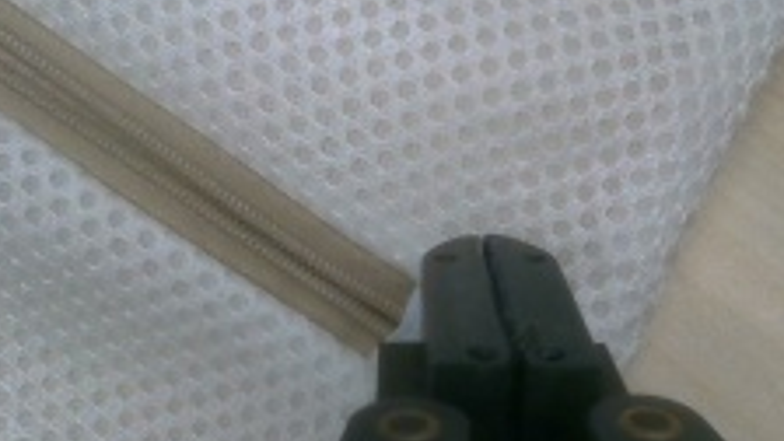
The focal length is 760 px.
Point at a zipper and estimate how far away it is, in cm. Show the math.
Pixel: (183, 180)
Edge pixels: (10, 113), (62, 38)
Apparent span = sqrt((62 - 10)**2 + (113 - 38)**2) = 91 px
True span ~ 1.2 cm
Distance = focal length * true span / apparent span = 760 * 1.2 / 91 = 10.0 cm
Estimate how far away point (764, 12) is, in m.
0.114
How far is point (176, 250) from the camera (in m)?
0.096
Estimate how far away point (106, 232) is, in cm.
9.5
